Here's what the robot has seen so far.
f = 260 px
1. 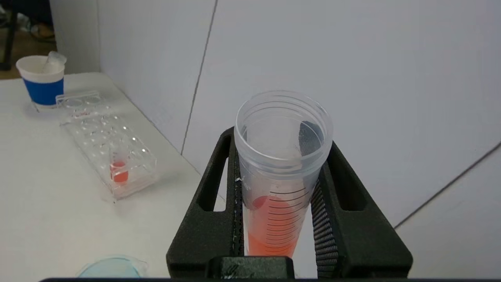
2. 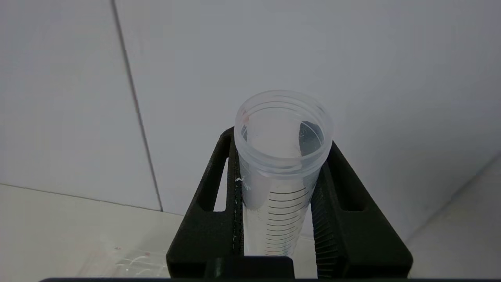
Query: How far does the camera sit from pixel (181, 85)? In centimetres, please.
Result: About 25.9 centimetres.
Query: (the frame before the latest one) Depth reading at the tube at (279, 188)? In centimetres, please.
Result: About 9.8 centimetres.
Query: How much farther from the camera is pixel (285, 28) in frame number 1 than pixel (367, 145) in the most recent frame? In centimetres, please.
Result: 5.7 centimetres.
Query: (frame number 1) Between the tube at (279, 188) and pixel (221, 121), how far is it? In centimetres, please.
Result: About 39.2 centimetres.
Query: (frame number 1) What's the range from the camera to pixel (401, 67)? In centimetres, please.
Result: About 27.0 centimetres.
